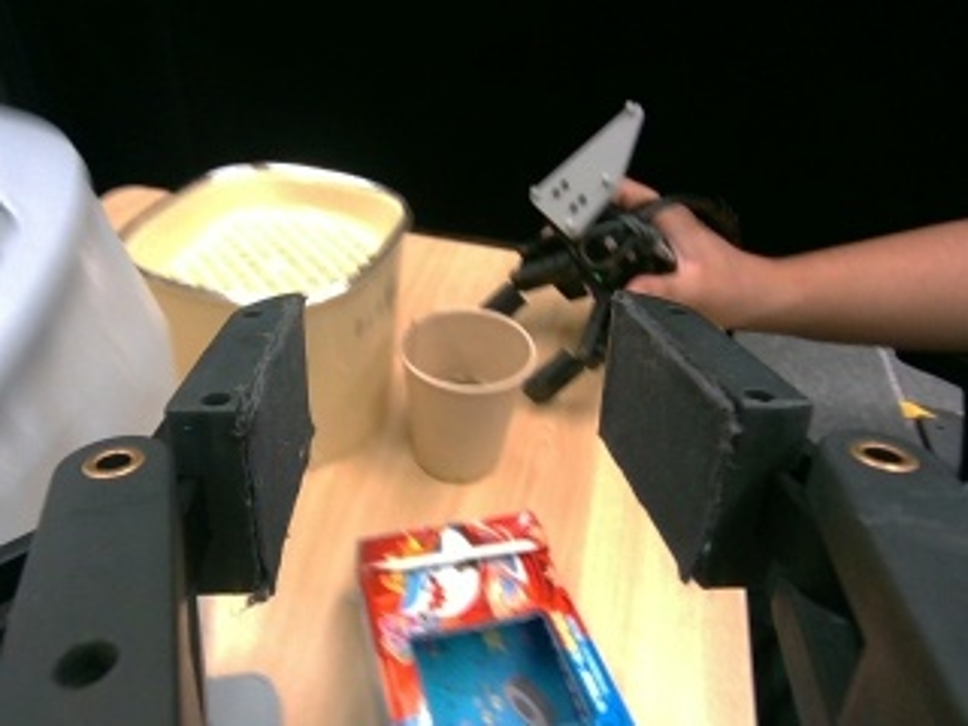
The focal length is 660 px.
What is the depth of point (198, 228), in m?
0.393
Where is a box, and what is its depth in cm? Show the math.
Position in the image: (488, 657)
Edge pixels: (373, 649), (579, 617)
Size in pixels = √((579 - 373)² + (649 - 617)²) = 208 px
True size ≈ 9.1 cm
Depth = focal length · true size / size in pixels = 660 · 9.1 / 208 = 28.9 cm
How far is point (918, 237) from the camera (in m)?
0.431
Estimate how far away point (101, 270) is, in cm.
12.9
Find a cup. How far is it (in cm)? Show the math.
Position in the image: (464, 343)
Edge pixels: (467, 310), (467, 479)
Size in pixels = 479 - 310 = 169 px
True size ≈ 9.8 cm
Depth = focal length · true size / size in pixels = 660 · 9.8 / 169 = 38.3 cm
